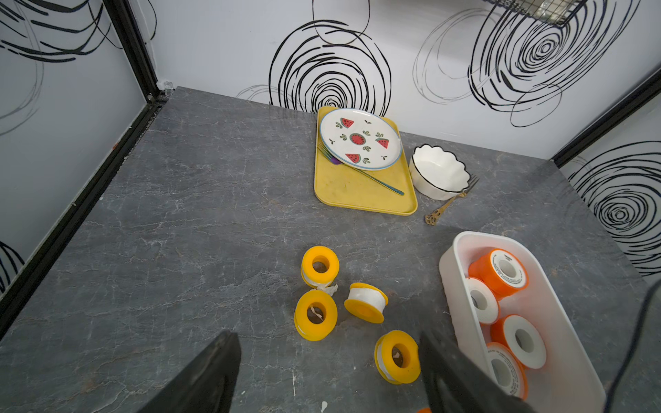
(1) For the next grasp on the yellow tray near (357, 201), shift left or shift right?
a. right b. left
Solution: a
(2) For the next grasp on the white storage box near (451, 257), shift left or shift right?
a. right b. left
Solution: a
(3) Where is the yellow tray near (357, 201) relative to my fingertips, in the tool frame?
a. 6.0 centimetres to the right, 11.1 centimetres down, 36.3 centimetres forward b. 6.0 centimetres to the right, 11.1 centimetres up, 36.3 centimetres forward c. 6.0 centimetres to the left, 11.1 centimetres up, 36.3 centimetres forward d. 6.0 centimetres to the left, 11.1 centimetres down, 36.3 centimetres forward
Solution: a
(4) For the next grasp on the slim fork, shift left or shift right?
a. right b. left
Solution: a
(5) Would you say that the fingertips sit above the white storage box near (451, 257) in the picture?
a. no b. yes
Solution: a
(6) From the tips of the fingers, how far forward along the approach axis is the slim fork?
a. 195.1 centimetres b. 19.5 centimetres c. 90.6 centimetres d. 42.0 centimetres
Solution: d
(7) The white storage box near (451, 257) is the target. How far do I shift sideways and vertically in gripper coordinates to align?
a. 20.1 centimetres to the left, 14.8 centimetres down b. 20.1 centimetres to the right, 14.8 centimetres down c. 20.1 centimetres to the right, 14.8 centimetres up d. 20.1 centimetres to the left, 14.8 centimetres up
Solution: b
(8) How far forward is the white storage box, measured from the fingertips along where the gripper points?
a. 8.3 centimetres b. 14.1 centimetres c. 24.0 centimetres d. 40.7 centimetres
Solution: c
